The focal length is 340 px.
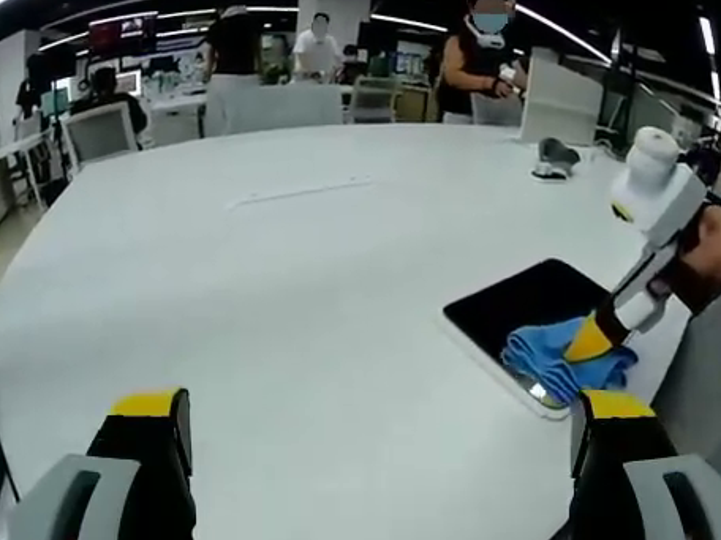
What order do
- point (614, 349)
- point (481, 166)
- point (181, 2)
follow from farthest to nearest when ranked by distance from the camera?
point (181, 2) > point (481, 166) > point (614, 349)

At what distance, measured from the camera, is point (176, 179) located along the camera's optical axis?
721 mm

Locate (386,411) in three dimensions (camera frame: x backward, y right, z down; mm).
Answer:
(-249, 20, 112)

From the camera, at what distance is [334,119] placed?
129.3cm

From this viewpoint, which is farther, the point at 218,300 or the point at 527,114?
the point at 527,114

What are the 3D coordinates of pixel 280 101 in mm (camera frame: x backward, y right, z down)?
(-1166, -319, -651)

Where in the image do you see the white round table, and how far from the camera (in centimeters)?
(285, 296), 36.8 centimeters

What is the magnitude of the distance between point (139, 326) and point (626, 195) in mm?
473

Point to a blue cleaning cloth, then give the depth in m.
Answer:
[554, 356], 0.257 m

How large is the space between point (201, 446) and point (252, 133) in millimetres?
1214

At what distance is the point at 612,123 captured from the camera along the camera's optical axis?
1483mm

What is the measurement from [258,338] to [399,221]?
1.034 ft

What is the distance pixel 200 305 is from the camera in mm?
344

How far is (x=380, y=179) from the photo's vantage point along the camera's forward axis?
0.723 meters

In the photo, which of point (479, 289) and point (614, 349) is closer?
point (614, 349)

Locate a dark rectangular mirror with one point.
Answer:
(530,305)

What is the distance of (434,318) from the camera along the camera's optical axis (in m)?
0.344

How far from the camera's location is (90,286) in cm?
35.5

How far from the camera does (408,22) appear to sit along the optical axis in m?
4.243

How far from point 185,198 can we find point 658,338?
2.757ft
